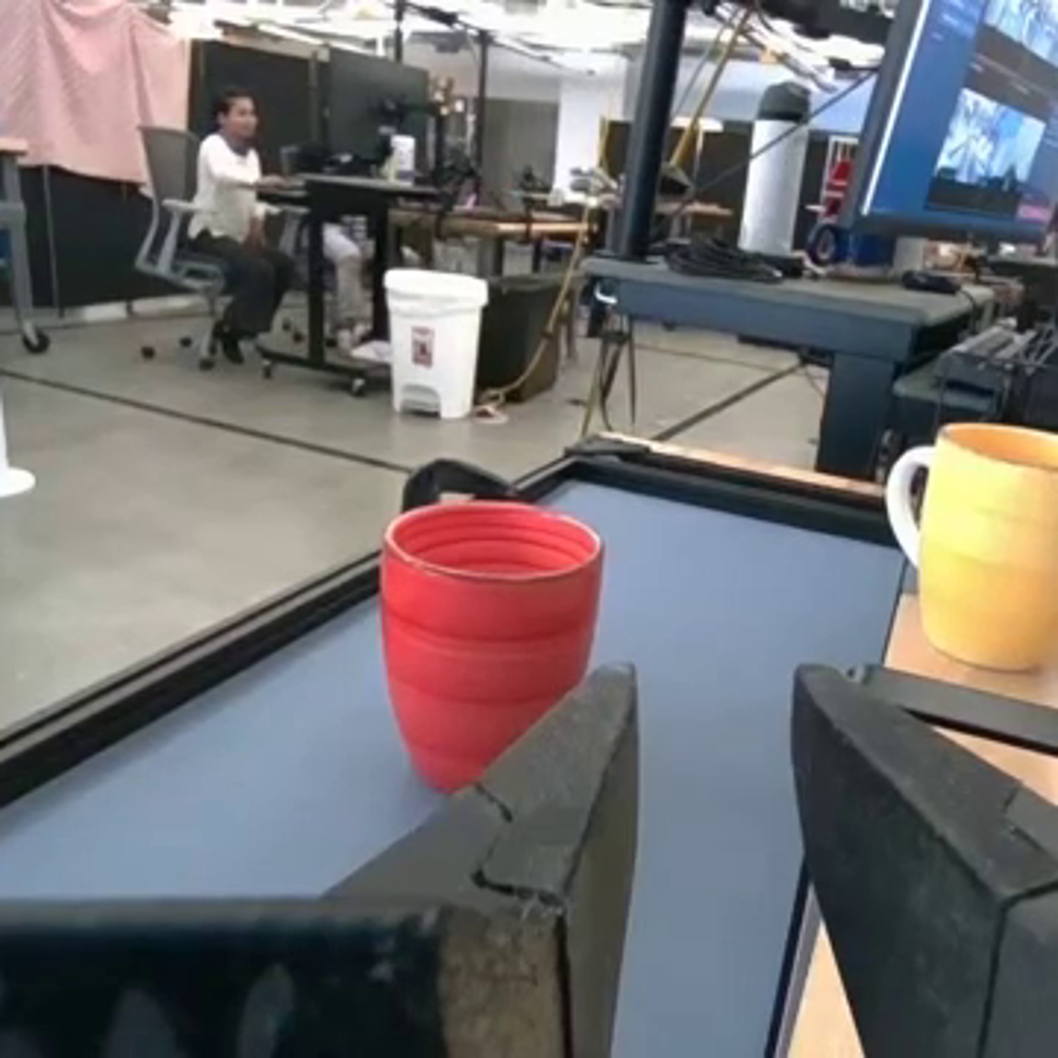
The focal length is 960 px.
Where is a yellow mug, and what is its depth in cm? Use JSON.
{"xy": [1024, 489], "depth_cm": 41.6}
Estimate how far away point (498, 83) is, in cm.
437.1
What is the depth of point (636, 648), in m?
0.535
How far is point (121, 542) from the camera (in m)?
2.387
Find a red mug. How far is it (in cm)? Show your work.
Position in the image: (489, 592)
Edges: (383, 622), (587, 646)
Span in the image = sqrt((587 - 383)^2 + (646 - 622)^2) = 205 px
Real span: about 8.1 cm
Distance = focal length * real span / span in the image = 960 * 8.1 / 205 = 37.9 cm
